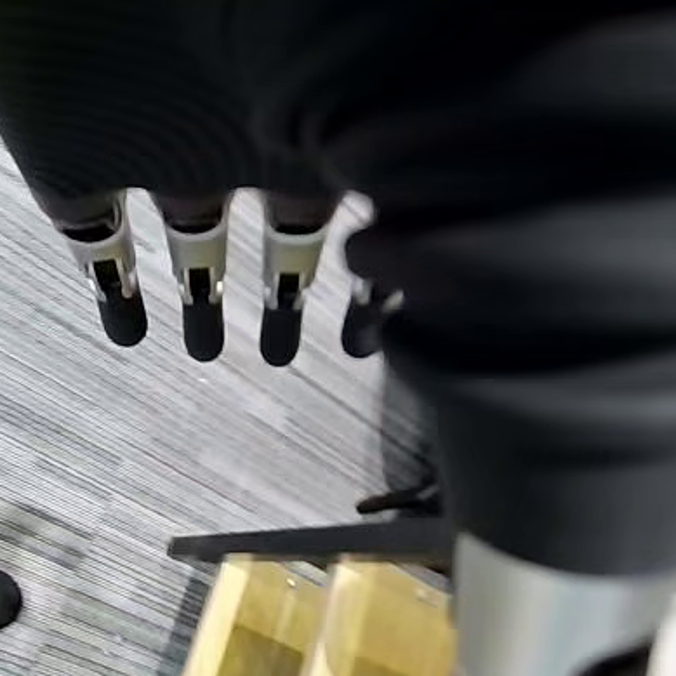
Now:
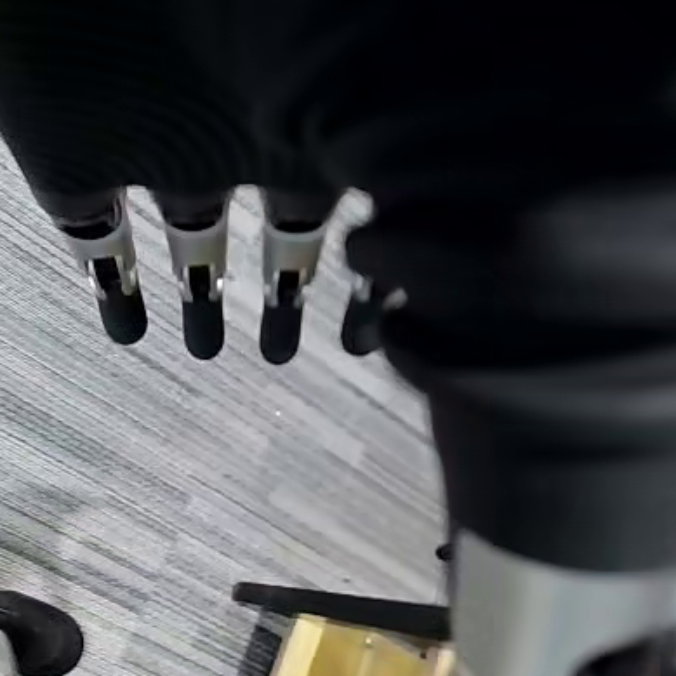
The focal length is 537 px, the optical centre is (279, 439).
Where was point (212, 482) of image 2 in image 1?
[142, 445]
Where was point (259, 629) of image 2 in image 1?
[193, 582]
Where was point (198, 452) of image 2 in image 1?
[128, 417]
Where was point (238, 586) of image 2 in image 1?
[172, 542]
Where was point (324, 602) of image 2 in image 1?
[249, 539]
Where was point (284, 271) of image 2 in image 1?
on the gripper
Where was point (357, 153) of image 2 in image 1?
on the gripper
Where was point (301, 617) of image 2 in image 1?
[225, 560]
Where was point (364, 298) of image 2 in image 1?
on the gripper
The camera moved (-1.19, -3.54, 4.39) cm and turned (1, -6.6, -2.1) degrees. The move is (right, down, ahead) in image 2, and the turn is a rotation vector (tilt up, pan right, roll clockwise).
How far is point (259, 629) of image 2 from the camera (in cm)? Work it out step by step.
Same point in image 1: (193, 582)
Lens distortion: small
Without the rotation = (193, 582) rotated by (-1, 6.6, 2.1) degrees = (250, 588)
Parallax in y = 588 - 629 = -41 px
Pixels from centre = 588 - 439 = 149 px
Depth = (focal length * move down - pixels from centre * move ahead) / parallax = (537 * (-3.54) - 149 * 4.39) / (-41) = (-1900.98 - 654.11) / (-41) = -2555.09 / (-41) = 62.3 cm
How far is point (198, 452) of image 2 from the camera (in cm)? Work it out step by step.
Same point in image 1: (128, 417)
Lens distortion: small
Without the rotation = (128, 417) rotated by (-1, 6.6, 2.1) degrees = (194, 423)
Parallax in y = 423 - 452 = -29 px
Pixels from centre = 423 - 439 = -16 px
Depth = (focal length * move down - pixels from centre * move ahead) / parallax = (537 * (-3.54) - (-16) * 4.39) / (-29) = (-1900.98 - (-70.24)) / (-29) = -1830.74 / (-29) = 63.1 cm
